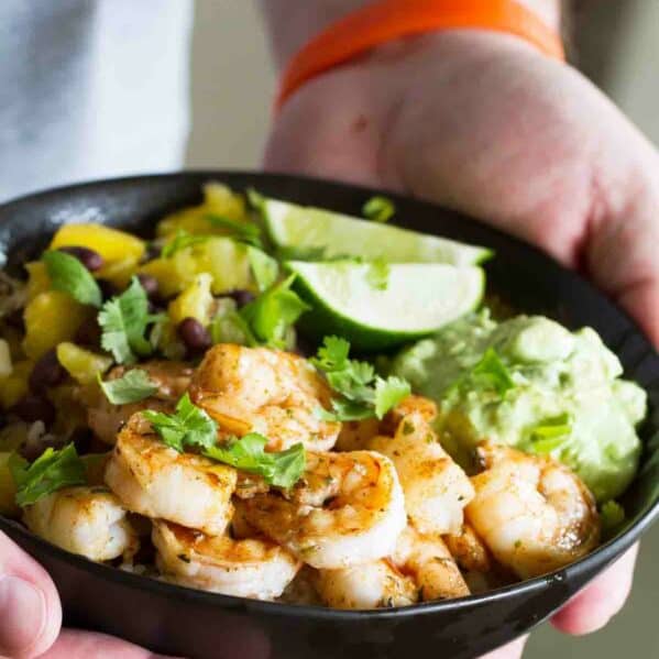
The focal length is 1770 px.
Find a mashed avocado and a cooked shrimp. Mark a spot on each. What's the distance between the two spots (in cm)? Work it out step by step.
Mashed avocado: pixel (533, 395), depth ≈ 46.6 cm
Cooked shrimp: pixel (336, 511), depth ≈ 40.8 cm
Gap in the image plane ≈ 5.8 cm
Depth gap = 46.6 - 40.8 = 5.8 cm
Distance = √(gap in the image plane² + depth gap²) = √(5.8² + 5.8²) = 8.2 cm
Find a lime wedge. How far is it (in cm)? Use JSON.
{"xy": [362, 238], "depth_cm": 53.5}
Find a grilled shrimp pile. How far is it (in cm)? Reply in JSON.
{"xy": [331, 511], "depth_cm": 40.9}
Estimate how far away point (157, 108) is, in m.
0.661
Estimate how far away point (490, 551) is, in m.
0.437
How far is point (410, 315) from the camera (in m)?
0.503
